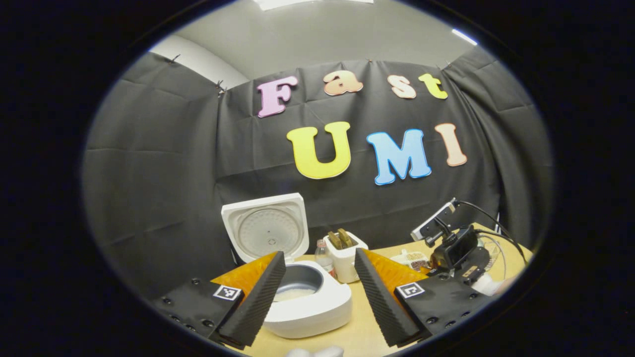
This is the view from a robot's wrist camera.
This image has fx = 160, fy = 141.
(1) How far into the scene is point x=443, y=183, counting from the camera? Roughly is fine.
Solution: It's roughly 32 in from the lens.
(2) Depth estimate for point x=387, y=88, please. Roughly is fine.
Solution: 34 in.
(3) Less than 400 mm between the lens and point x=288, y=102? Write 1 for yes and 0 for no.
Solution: 0
